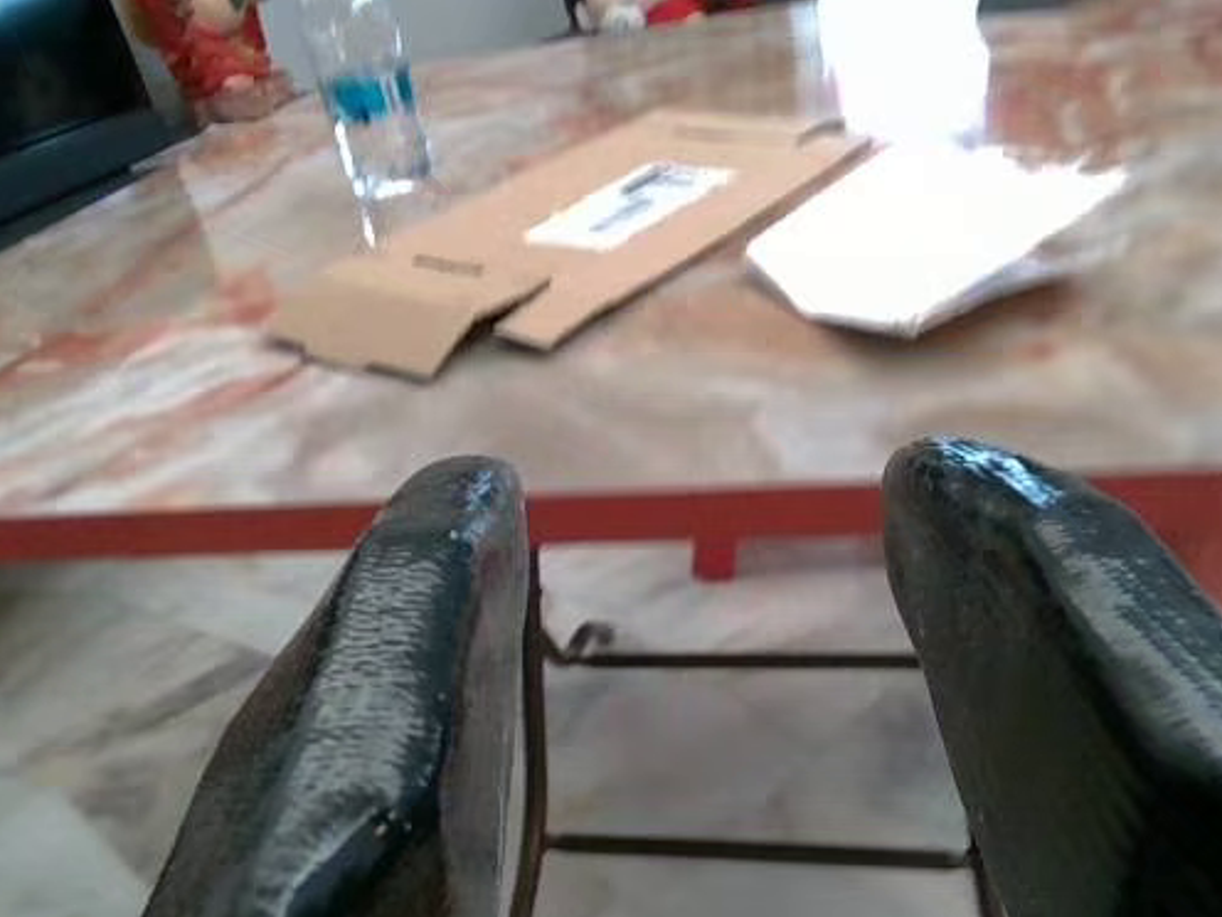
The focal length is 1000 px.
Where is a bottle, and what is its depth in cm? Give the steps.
Position in the image: (348, 23)
Edge pixels: (317, 72), (403, 48)
Size in pixels = sqrt((403 - 317)^2 + (72 - 48)^2) = 89 px
Physical size: about 4.9 cm
Distance = focal length * physical size / size in pixels = 1000 * 4.9 / 89 = 55.1 cm
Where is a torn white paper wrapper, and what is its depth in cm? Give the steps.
Position in the image: (930, 232)
Edge pixels: (782, 291), (1079, 170)
Size in pixels = sqrt((1079 - 782)^2 + (291 - 170)^2) = 321 px
Physical size: about 10.2 cm
Distance = focal length * physical size / size in pixels = 1000 * 10.2 / 321 = 31.8 cm
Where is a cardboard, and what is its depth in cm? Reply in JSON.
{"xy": [550, 250], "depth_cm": 40.9}
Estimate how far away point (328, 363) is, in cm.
37.3
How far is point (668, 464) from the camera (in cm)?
27.2
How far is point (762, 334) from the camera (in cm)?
33.3
